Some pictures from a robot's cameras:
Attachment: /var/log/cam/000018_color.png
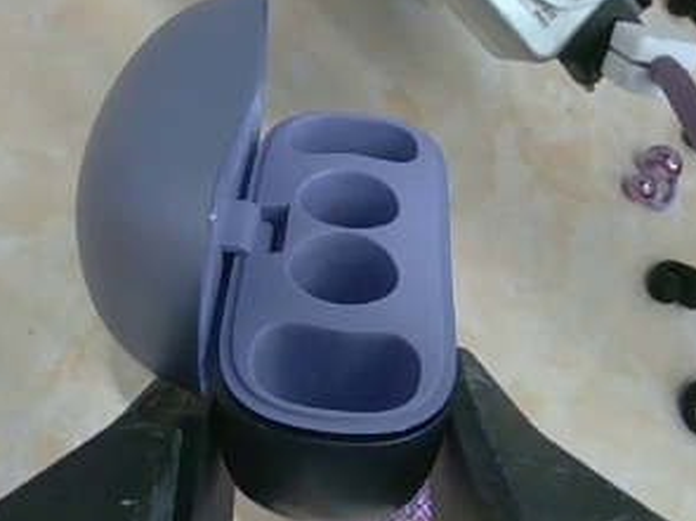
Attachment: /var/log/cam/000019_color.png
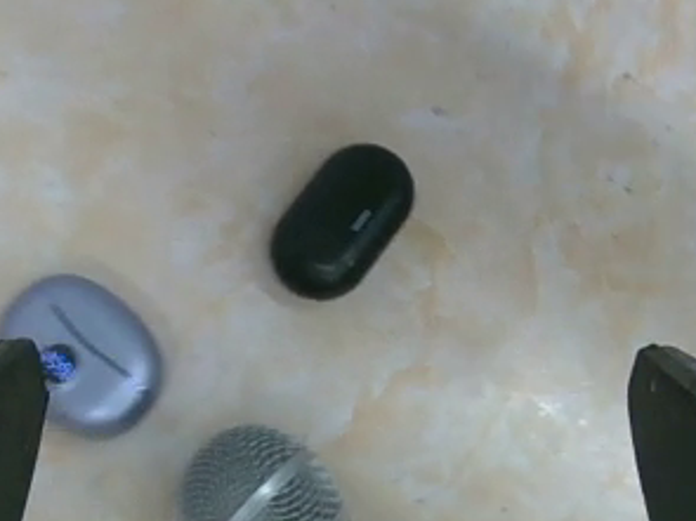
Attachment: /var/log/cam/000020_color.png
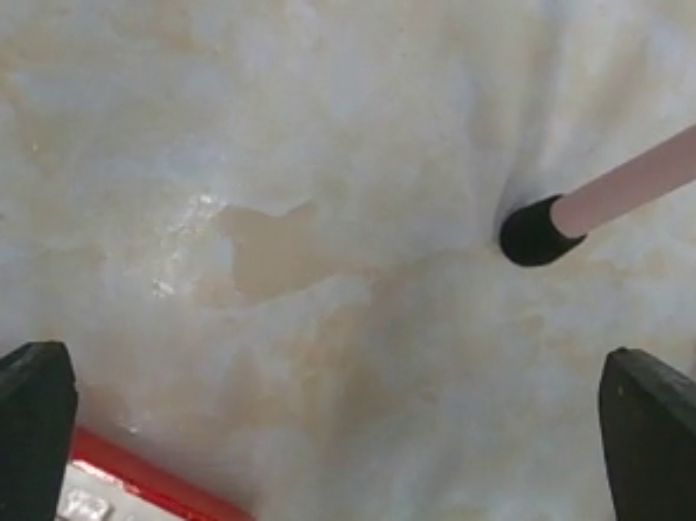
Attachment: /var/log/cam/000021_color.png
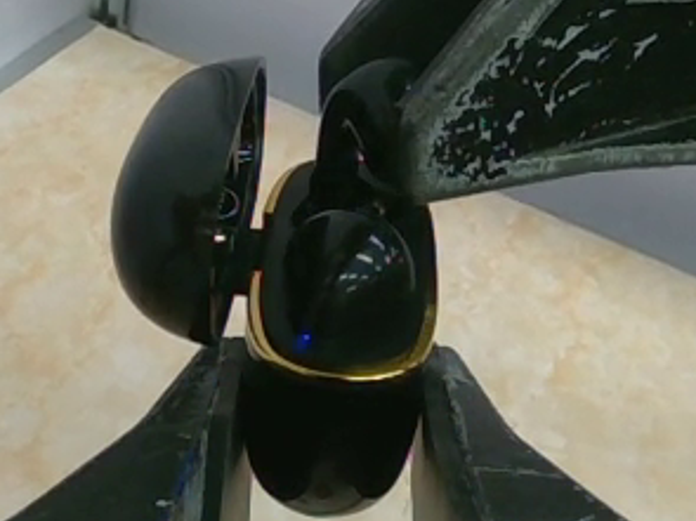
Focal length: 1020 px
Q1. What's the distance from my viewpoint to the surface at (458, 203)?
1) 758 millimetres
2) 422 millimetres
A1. 1

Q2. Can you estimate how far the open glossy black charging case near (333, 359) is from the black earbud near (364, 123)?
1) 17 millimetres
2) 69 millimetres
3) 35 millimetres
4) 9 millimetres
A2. 3

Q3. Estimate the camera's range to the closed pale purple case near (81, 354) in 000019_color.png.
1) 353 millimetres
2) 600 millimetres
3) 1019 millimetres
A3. 1

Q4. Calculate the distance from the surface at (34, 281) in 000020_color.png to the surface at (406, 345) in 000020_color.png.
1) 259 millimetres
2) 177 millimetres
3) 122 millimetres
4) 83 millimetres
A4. 3

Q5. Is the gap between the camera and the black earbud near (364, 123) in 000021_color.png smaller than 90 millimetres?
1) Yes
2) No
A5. 2

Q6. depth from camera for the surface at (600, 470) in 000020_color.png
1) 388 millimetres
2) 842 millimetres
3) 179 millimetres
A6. 1

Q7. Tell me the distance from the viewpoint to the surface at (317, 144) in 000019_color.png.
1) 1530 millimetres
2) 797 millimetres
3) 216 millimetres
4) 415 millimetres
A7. 4

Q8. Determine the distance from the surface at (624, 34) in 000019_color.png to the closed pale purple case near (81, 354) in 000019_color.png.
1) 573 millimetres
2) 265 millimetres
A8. 2

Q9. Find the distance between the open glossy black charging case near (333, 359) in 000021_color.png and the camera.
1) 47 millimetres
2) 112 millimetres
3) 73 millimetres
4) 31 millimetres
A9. 2

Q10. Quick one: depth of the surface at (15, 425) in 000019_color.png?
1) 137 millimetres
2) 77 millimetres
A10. 1

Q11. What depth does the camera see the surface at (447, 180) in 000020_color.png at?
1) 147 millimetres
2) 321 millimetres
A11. 2

